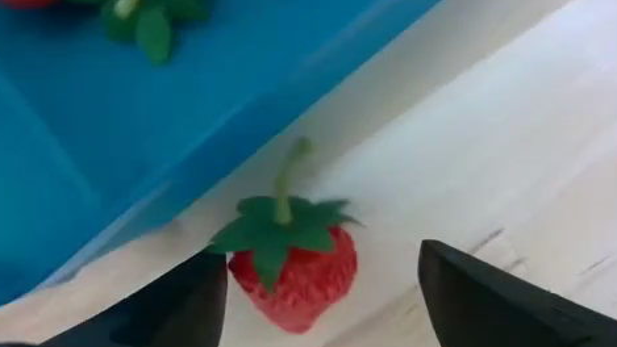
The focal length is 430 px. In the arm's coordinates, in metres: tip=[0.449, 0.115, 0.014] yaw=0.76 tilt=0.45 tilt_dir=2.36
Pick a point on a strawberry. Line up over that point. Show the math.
Strawberry: at (291, 258)
Spot straight below the gripper: (320, 261)
Gap right in the image ≈ -0.008 m
Gap up in the image ≈ 0.002 m
Image right, in the arm's axes = (cos(yaw), sin(yaw)) = (cos(0.76), sin(0.76)) = (0.725, 0.689)
Image up, in the arm's axes = (-sin(yaw), cos(yaw)) = (-0.689, 0.725)
Move = gap right · image right + gap up · image up = -0.008 · (0.725, 0.689) + 0.002 · (-0.689, 0.725) = (-0.007, -0.004) m
Target = tip + move = (0.449, 0.115) + (-0.007, -0.004) = (0.442, 0.111) m
Length of the move = √((-0.007)² + (-0.004)²) = 0.008 m
Lined up to begin with (within 0.02 m)? 0.008 < 0.02, so yes
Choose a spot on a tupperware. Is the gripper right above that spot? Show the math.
Tupperware: at (29, 171)
Spot straight below the gripper: (320, 261)
Gap right in the image ≈ -0.077 m
Gap up in the image ≈ 0.024 m
Image right, in the arm's axes = (cos(yaw), sin(yaw)) = (cos(0.76), sin(0.76)) = (0.725, 0.689)
Image up, in the arm's axes = (-sin(yaw), cos(yaw)) = (-0.689, 0.725)
Move = gap right · image right + gap up · image up = -0.077 · (0.725, 0.689) + 0.024 · (-0.689, 0.725) = (-0.072, -0.036) m
Target = tip + move = (0.449, 0.115) + (-0.072, -0.036) = (0.377, 0.079) m
Length of the move = √((-0.072)² + (-0.036)²) = 0.080 m
Lined up (within 0.02 m)? 0.080 ≥ 0.02, so no
